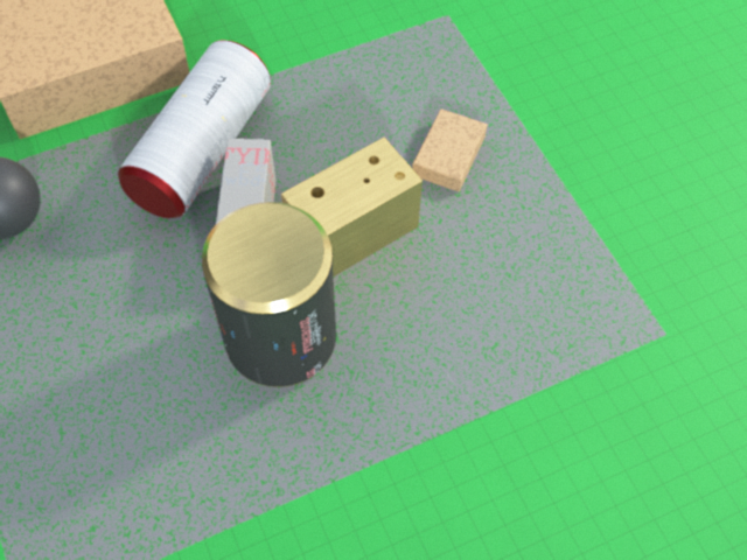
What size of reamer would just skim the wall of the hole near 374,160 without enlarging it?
About 0.008 m

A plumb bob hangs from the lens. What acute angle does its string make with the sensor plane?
About 60 deg

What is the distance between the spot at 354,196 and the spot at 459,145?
About 0.114 m

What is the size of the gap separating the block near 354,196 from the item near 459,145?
About 0.022 m

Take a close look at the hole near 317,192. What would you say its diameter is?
About 0.010 m

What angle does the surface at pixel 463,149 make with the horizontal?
About 0 deg

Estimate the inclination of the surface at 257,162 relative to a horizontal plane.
About 0 deg

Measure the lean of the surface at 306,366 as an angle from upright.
About 0 deg

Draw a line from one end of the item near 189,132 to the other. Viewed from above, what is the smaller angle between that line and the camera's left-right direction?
About 65 deg

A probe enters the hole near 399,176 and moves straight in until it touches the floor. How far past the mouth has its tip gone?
About 0.003 m

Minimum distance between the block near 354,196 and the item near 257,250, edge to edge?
About 0.012 m

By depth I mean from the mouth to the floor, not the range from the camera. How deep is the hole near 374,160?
About 0.007 m

